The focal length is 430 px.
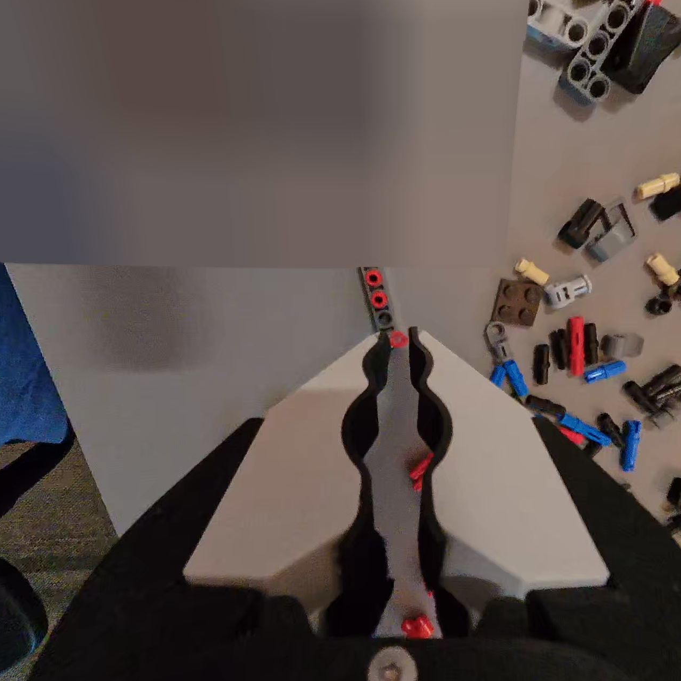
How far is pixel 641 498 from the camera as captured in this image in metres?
0.175

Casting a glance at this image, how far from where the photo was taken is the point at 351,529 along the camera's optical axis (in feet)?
0.223

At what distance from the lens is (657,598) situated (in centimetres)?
5.2

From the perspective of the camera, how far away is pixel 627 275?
0.499ft

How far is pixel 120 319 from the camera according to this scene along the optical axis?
19.3 cm

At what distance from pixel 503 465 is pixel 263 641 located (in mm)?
50

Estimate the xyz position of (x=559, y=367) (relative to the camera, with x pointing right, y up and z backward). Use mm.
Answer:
(89, -12, -161)

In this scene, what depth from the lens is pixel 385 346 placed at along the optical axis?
130 mm

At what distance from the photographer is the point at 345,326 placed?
0.177m

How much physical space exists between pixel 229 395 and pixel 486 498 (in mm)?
144

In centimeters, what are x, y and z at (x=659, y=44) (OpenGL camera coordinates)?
(9.5, 8.6, -12.3)

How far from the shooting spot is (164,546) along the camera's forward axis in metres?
0.069

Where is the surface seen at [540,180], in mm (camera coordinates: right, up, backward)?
(72, 55, -150)

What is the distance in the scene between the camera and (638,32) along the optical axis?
123 millimetres
